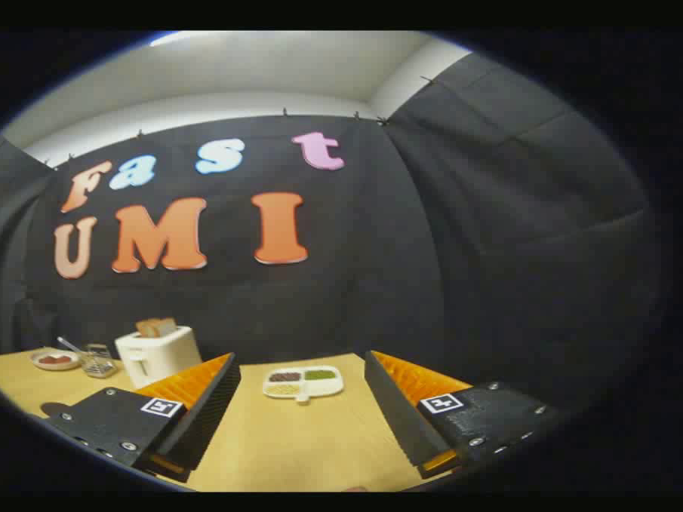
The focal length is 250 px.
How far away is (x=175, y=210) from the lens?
2.342 feet

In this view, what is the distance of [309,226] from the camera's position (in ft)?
2.688

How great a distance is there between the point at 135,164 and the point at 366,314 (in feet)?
3.783

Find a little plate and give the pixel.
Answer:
(55,358)

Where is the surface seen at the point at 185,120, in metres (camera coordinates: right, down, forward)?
(-0.764, -0.861, 0.924)

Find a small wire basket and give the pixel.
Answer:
(96, 360)

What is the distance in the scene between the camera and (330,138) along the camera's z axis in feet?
3.030

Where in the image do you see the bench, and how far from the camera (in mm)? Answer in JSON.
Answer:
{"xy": [287, 451], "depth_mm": 222}

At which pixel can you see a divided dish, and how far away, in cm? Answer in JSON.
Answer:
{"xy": [303, 382], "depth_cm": 46.8}

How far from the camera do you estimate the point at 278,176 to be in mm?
828

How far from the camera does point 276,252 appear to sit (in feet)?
2.536

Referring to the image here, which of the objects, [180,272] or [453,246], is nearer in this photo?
[180,272]

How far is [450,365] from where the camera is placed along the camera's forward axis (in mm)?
820

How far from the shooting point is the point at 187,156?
0.758m

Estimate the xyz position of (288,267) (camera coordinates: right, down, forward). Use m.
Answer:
(-0.167, 0.041, 0.774)

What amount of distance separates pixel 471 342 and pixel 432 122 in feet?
3.405

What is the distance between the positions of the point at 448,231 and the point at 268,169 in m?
0.724

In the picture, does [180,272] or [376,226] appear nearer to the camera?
[180,272]

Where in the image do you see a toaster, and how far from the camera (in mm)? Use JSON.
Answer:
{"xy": [157, 354], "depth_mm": 324}

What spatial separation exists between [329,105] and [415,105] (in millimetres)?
598

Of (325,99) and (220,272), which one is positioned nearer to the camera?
(220,272)

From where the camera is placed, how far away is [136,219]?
2.206 ft
